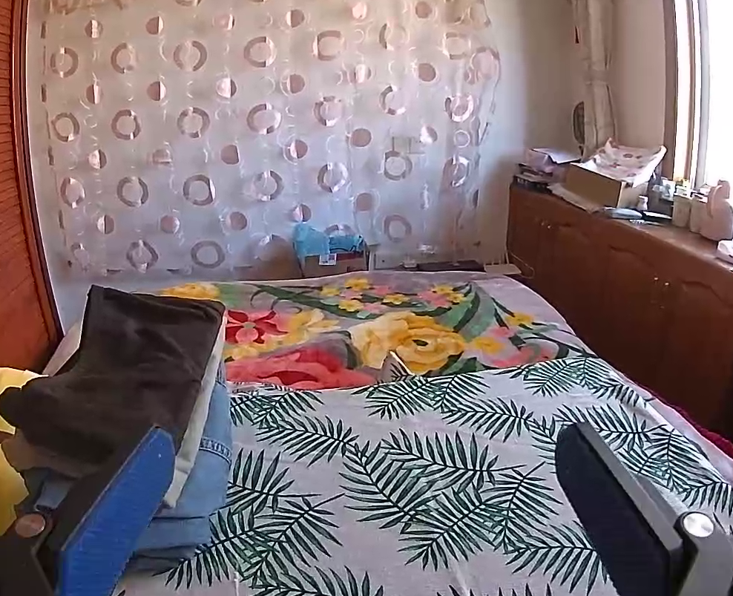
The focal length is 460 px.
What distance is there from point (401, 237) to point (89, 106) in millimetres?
1646

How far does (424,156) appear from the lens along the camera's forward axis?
6.943 ft

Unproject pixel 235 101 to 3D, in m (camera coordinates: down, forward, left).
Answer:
(-0.877, 1.860, 0.581)

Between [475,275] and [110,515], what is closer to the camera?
[110,515]

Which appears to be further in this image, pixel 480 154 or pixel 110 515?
pixel 480 154

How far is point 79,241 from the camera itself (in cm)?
191.1

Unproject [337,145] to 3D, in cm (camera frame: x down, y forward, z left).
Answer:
(-70.3, 203.6, 13.1)

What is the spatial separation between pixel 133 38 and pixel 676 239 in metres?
2.372

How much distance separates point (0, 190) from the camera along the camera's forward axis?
84.6cm

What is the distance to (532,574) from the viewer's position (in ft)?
0.988

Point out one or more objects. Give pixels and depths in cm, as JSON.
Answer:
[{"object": "wooden cabinet", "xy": [671, 292], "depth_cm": 134.2}, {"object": "folded black pants", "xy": [122, 373], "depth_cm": 34.1}, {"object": "bed", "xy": [375, 508], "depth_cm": 37.6}, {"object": "floral blanket", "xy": [375, 338], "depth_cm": 119.7}]

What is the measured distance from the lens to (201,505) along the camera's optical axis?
1.028 ft

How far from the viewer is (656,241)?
1393 millimetres

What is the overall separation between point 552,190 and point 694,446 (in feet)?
5.843

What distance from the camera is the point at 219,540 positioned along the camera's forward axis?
33.4 cm

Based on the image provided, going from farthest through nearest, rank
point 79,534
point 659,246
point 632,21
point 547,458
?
point 632,21, point 659,246, point 547,458, point 79,534

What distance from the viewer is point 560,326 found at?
1261 mm

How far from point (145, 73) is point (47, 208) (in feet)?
2.654
